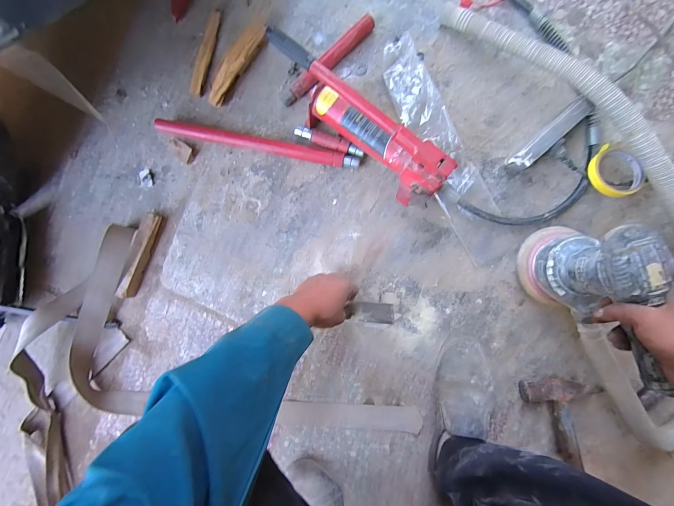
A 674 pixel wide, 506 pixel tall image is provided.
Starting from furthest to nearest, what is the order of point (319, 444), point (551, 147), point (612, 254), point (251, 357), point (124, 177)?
point (124, 177) > point (319, 444) > point (551, 147) > point (612, 254) > point (251, 357)

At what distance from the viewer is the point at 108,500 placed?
193 mm

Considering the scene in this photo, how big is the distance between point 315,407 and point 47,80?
68.9cm

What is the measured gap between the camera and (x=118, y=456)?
22.4cm

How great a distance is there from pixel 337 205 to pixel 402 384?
38.7 cm

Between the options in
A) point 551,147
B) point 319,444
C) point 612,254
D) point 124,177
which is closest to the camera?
point 612,254

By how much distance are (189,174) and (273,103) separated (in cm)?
24.1

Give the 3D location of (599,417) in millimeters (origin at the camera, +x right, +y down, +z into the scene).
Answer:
(490, 307, 550)

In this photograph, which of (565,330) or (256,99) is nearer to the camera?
(565,330)

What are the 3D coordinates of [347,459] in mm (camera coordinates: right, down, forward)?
(20, 419, 596)

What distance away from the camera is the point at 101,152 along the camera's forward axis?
0.688 m

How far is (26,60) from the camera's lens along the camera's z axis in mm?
373

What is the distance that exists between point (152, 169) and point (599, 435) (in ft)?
3.467

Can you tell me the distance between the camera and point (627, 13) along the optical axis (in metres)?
0.572

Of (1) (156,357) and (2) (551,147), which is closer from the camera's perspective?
(2) (551,147)

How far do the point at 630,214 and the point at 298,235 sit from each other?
0.644 m

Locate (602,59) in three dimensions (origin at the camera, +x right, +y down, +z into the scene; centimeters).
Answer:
(52.0, -37.9, 57.6)

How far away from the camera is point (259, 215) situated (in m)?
0.634

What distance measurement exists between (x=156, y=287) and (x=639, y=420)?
0.929 metres

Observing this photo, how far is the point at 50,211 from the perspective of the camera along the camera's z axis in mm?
704

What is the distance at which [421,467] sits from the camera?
1.901 ft

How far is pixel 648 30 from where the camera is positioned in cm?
55.9

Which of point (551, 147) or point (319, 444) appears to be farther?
point (319, 444)
